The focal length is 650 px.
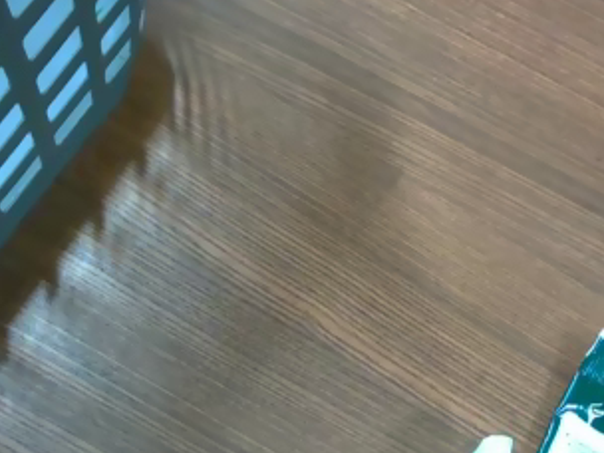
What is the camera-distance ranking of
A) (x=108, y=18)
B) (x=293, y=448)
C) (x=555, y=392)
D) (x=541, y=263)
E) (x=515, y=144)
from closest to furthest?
(x=108, y=18) → (x=293, y=448) → (x=555, y=392) → (x=541, y=263) → (x=515, y=144)

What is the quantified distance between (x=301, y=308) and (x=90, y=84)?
0.140 m

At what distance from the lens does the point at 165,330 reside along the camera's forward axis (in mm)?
304

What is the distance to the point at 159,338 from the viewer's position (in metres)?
0.303

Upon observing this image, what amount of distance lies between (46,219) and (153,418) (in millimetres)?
111

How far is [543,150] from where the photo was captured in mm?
365

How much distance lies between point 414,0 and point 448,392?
23.0cm

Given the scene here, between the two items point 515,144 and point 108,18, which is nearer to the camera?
point 108,18

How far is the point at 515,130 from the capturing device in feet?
1.205

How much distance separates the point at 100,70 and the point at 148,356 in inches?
5.12

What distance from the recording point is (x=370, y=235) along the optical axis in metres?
0.333

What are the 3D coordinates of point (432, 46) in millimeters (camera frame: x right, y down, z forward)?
(76, -105, 381)

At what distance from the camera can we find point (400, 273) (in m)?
0.328

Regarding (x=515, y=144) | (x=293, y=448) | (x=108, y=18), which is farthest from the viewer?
(x=515, y=144)

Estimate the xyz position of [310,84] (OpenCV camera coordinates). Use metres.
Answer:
(0.005, -0.078, 0.362)

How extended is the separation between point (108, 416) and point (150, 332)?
0.137 ft

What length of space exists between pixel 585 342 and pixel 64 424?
256mm

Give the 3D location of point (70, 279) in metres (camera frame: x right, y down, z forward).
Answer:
(-0.110, 0.025, 0.308)

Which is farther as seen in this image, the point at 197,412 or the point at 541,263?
the point at 541,263

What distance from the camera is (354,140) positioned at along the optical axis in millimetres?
352

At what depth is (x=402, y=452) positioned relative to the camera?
296mm

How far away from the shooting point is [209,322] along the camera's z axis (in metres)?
0.308

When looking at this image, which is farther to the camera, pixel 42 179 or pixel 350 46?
pixel 350 46
